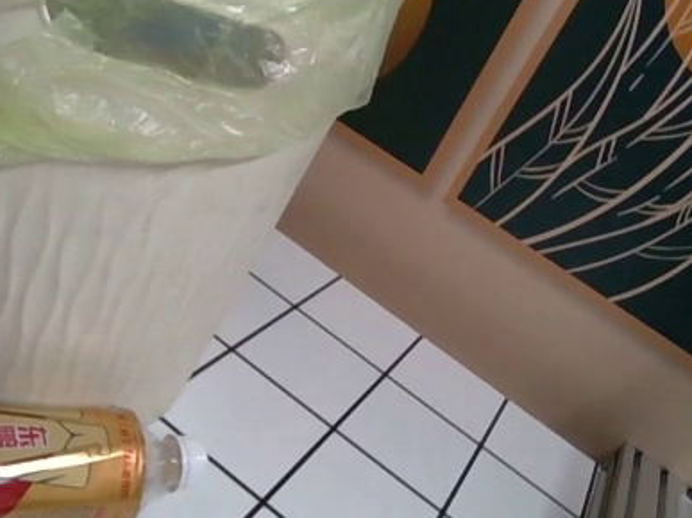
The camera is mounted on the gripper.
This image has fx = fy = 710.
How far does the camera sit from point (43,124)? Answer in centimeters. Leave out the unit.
26.1
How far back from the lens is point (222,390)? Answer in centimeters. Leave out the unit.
50.2
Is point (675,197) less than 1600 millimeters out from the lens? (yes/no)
yes
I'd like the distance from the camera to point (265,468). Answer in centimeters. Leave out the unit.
46.0
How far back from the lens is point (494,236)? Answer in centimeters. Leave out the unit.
70.3
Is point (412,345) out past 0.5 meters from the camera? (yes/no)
yes
